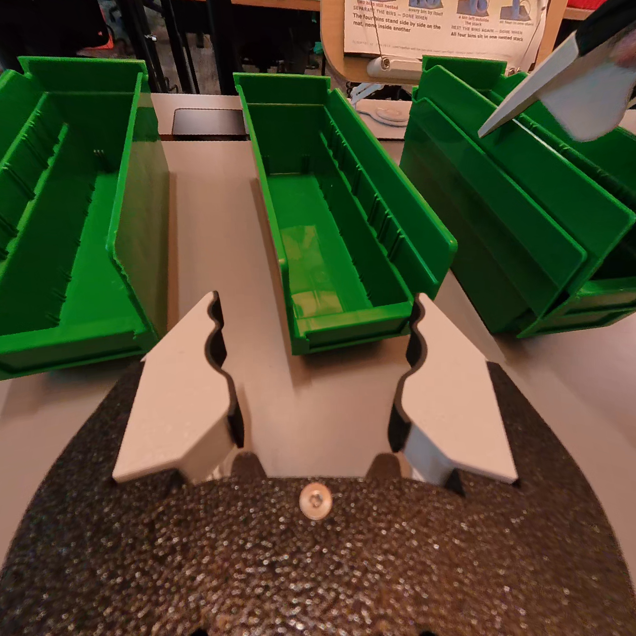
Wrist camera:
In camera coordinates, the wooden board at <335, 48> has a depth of 0.329m.
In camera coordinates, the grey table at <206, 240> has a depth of 0.281m.
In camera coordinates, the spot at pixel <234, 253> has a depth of 0.276m.
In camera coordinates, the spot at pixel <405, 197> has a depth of 0.186m.
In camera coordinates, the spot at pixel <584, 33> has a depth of 0.147m.
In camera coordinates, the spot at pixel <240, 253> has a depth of 0.276m.
